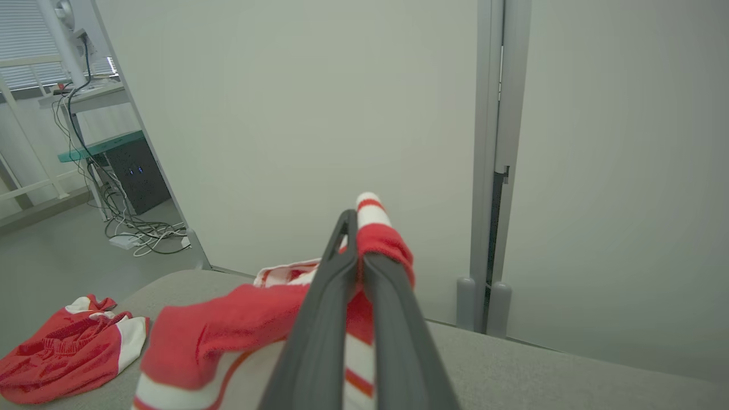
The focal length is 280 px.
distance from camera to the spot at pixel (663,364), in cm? 50.2 centimetres
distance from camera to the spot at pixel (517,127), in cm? 45.1 centimetres
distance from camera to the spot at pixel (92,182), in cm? 156.1 centimetres
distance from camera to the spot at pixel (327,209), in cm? 69.9 centimetres
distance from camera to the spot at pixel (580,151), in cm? 42.7 centimetres
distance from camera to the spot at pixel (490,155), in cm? 48.9 centimetres
